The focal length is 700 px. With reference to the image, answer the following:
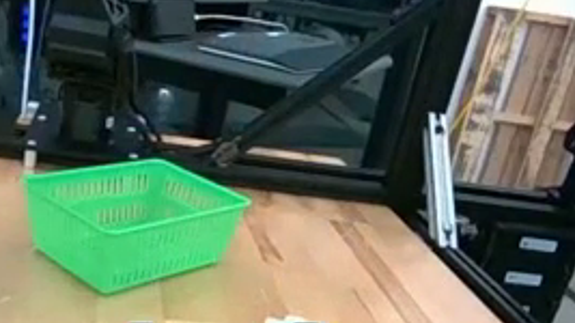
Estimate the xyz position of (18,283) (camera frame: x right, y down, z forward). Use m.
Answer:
(-0.189, 0.085, 0.462)

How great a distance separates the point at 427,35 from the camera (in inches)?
30.77

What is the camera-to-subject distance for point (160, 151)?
765 millimetres

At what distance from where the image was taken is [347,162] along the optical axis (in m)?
0.907

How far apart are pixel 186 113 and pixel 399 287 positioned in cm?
65.2

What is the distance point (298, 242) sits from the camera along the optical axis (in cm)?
67.2

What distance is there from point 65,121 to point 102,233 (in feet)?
0.945

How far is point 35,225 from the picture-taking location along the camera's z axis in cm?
50.6

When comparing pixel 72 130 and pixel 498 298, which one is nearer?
pixel 498 298

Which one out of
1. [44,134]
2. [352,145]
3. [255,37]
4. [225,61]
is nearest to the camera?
[44,134]

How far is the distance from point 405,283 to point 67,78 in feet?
1.264

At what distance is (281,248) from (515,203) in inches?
13.13

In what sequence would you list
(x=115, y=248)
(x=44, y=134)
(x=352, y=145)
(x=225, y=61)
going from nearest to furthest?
(x=115, y=248)
(x=44, y=134)
(x=352, y=145)
(x=225, y=61)

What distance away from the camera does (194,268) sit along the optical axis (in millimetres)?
560

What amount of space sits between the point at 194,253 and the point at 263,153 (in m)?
0.297

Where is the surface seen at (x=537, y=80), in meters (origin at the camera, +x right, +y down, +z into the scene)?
(1.149, -0.368, 3.626)

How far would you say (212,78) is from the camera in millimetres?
1147

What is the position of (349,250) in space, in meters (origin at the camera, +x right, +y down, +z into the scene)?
(0.056, 0.086, 0.680)

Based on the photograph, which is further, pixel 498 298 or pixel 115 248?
pixel 498 298

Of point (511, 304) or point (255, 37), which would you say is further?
point (255, 37)

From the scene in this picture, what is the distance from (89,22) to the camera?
0.667m

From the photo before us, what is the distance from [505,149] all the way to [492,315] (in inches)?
127.37

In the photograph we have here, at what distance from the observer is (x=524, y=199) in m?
0.871
